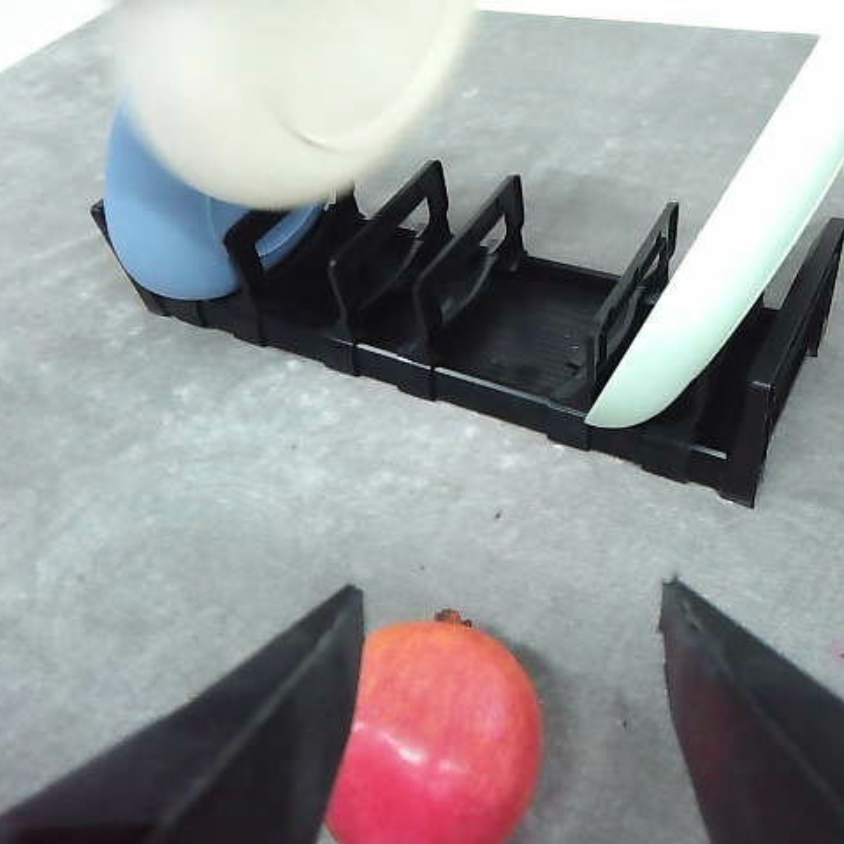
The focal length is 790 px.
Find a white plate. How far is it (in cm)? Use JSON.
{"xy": [282, 88], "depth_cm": 31.3}
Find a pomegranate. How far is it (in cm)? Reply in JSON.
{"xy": [443, 728], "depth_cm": 24.3}
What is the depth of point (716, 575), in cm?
34.0
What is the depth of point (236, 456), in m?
0.420
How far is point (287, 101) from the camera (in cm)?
31.7
